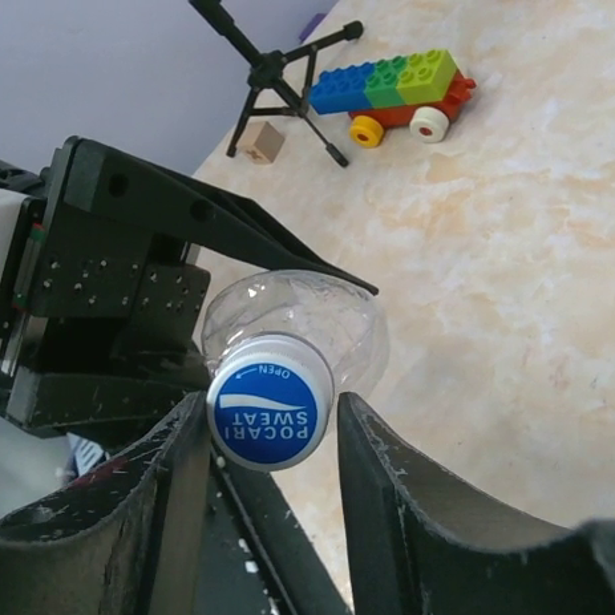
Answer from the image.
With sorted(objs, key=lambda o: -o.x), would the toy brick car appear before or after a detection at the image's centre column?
Before
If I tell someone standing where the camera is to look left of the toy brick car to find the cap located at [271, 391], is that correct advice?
Yes
